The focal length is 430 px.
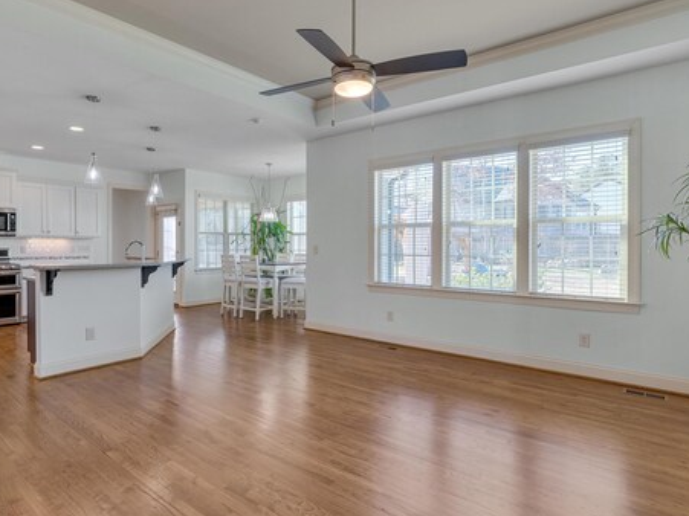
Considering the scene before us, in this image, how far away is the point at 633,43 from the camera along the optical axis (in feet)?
11.9

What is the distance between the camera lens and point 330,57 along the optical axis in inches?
97.5

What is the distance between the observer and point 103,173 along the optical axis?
7545 millimetres

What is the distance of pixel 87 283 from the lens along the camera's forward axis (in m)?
3.94

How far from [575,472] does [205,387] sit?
2.66m

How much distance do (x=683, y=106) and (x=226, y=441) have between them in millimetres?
4396

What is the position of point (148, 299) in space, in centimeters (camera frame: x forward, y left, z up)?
(479, 227, -48)

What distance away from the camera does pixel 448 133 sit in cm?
503

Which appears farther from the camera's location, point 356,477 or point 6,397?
point 6,397

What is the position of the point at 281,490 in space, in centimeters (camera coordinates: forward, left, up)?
(219, 33, -117)

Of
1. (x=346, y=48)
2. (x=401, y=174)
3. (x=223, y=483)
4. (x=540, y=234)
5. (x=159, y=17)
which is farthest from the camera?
(x=401, y=174)

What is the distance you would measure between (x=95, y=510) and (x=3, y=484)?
1.97 ft

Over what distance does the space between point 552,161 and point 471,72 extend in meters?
1.16

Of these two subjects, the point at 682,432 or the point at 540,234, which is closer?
the point at 682,432

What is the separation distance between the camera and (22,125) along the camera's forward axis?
15.9 feet

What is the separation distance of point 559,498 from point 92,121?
552 centimetres

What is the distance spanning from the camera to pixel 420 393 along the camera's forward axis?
3742 millimetres

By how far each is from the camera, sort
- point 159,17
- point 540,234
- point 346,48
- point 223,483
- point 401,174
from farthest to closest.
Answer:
point 401,174, point 540,234, point 346,48, point 159,17, point 223,483

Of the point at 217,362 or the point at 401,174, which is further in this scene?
the point at 401,174

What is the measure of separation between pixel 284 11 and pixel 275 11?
2.7 inches

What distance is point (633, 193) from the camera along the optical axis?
4.05m

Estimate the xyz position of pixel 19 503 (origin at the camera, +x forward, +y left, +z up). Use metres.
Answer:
(1.93, 1.55, -1.17)

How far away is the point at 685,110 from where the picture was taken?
12.7ft
